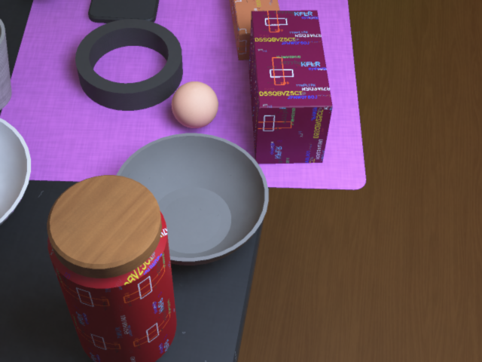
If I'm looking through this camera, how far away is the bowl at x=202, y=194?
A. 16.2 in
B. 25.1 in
B
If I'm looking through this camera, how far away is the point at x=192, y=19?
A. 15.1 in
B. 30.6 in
B
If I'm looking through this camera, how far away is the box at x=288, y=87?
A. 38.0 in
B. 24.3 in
B
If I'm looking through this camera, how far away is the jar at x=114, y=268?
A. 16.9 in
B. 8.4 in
A
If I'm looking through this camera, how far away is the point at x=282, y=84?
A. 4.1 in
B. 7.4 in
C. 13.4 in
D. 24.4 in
D
